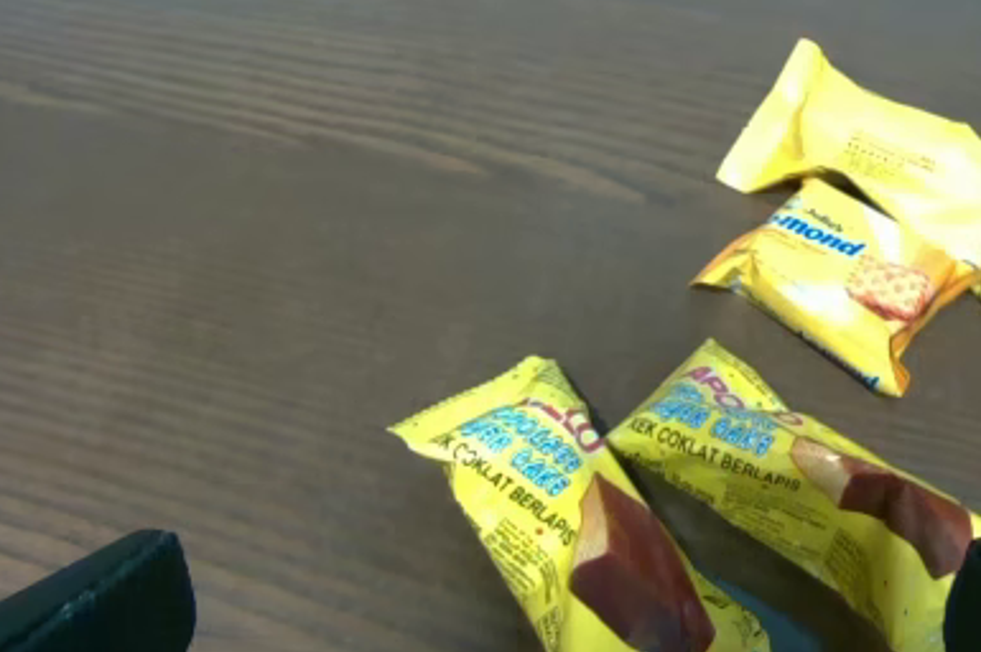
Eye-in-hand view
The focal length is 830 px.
gripper has to go left to reach the yellow Apollo snack packet at 979,194? -> Nope.
What is the depth value of the yellow Apollo snack packet at 979,194, in centimetres? -> 27.9 centimeters.
